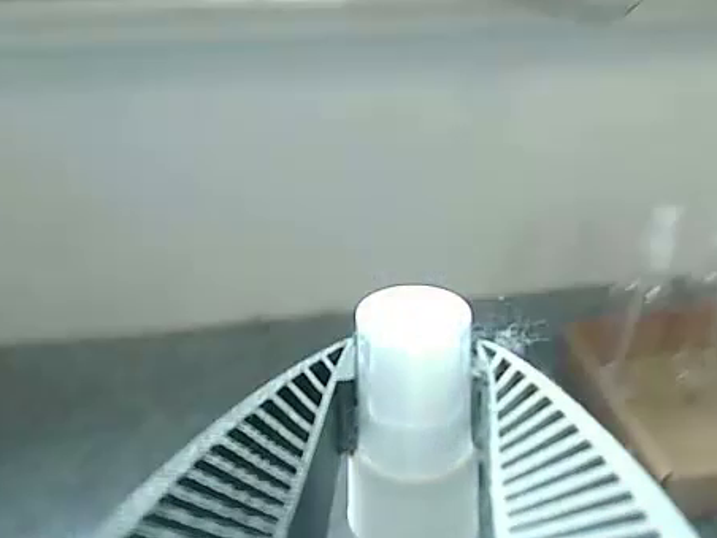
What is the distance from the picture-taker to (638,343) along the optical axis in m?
0.576

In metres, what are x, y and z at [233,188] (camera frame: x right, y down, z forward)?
(-0.099, -0.065, 0.574)

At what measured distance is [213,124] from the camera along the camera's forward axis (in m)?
0.541

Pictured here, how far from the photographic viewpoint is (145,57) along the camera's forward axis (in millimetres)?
507

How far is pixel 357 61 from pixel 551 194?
8.22 inches

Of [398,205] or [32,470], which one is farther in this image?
[398,205]

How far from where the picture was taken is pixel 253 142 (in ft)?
1.813

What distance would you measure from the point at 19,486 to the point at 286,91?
0.325 meters

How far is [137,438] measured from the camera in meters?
0.518

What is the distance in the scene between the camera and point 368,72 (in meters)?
0.528

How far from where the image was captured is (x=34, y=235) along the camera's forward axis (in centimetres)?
57.9

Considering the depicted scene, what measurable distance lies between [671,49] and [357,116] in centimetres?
25.1

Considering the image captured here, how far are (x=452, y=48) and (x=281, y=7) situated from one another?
130 millimetres

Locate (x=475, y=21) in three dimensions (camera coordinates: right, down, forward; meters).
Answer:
(0.085, -0.181, 0.514)

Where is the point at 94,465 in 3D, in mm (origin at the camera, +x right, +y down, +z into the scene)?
(-178, 133, 500)

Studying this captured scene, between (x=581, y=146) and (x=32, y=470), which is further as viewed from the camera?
(x=581, y=146)

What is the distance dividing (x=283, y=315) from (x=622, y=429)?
294mm

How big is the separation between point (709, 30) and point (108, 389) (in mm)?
539

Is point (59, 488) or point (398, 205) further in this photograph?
point (398, 205)

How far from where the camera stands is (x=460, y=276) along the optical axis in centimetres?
65.1

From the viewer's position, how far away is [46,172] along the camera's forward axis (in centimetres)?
55.0
